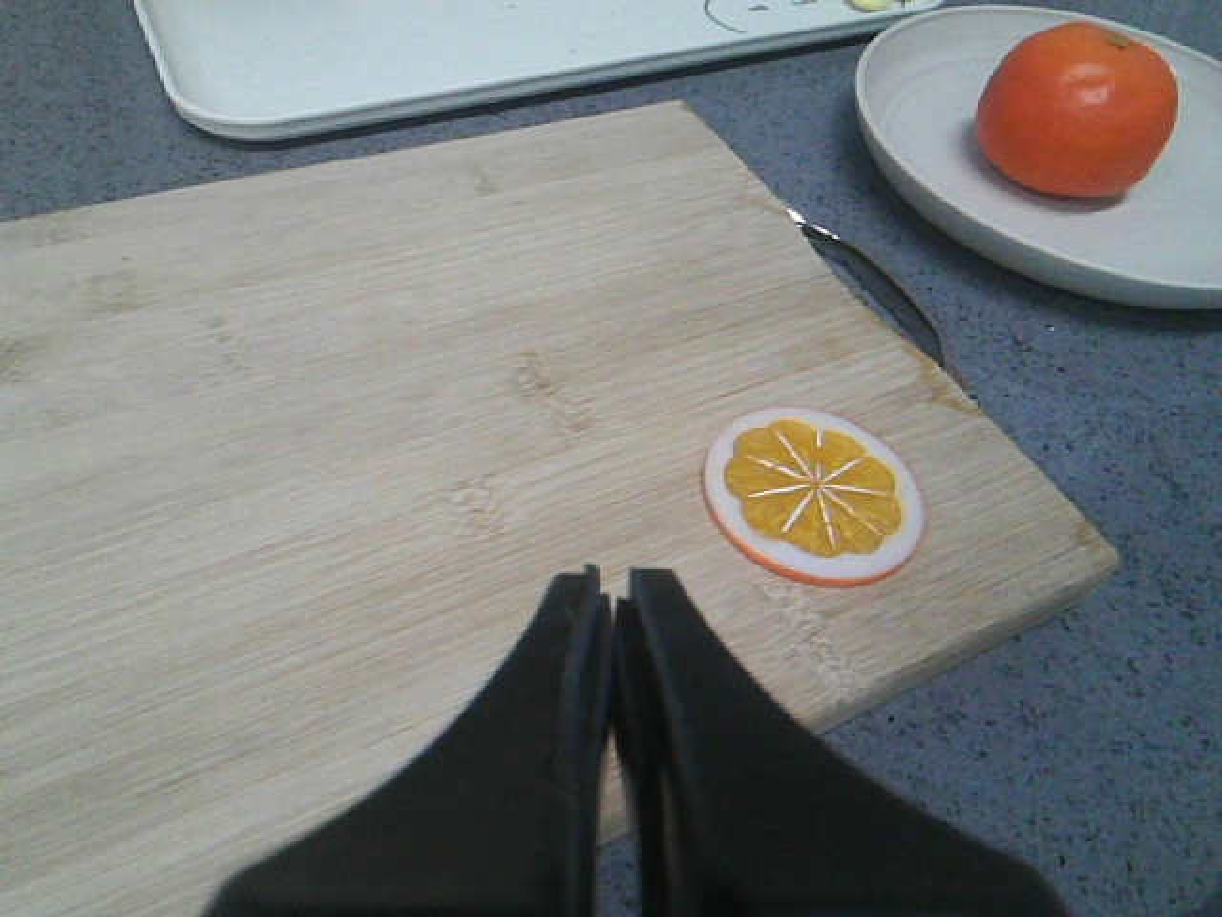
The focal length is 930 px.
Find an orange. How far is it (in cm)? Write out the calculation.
Position in the image: (1079, 106)
Edges: (996, 70), (1160, 152)
Span in pixels = √((1160 - 996)² + (152 - 70)²) = 183 px
Real span ≈ 6.9 cm
Distance = focal length × real span / span in pixels = 930 × 6.9 / 183 = 35.1 cm
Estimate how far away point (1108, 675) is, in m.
0.24
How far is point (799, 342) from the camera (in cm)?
29.3
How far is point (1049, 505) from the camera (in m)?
0.26
